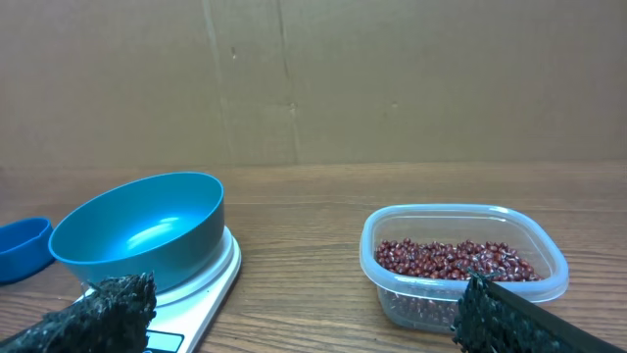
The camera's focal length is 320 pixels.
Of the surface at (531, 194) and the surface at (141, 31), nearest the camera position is the surface at (531, 194).
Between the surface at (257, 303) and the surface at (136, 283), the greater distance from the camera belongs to the surface at (257, 303).
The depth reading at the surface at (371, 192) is 52.1 cm.
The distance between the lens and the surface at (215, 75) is 61.8 cm.
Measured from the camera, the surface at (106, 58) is 64.9 cm away.
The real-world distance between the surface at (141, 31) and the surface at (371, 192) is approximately 53.4 cm.
